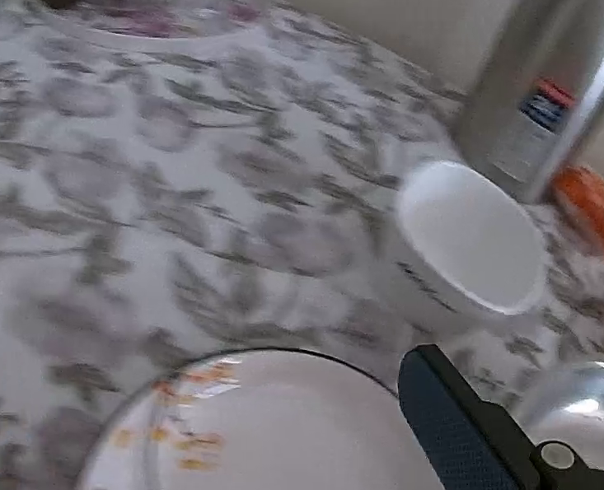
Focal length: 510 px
real distance the point at 149,96 to the point at 121,424	27.5 centimetres
the point at 353,235 depth (from camera)	35.4 centimetres
the point at 2,380 camera range	21.9 centimetres
